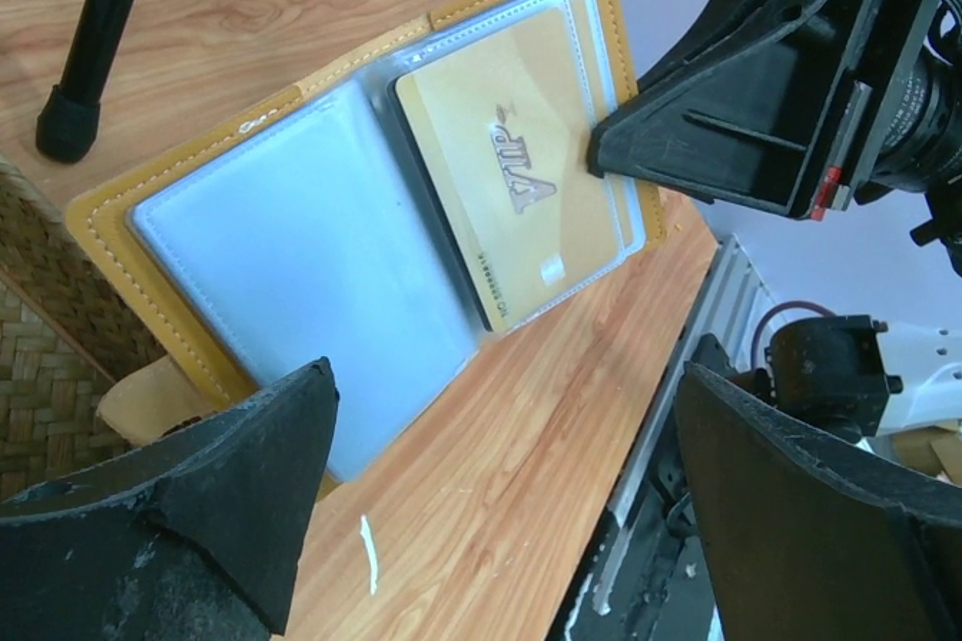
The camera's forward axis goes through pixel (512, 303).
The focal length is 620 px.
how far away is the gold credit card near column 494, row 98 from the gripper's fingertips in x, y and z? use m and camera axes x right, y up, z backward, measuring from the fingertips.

-0.004, 0.074, -0.021

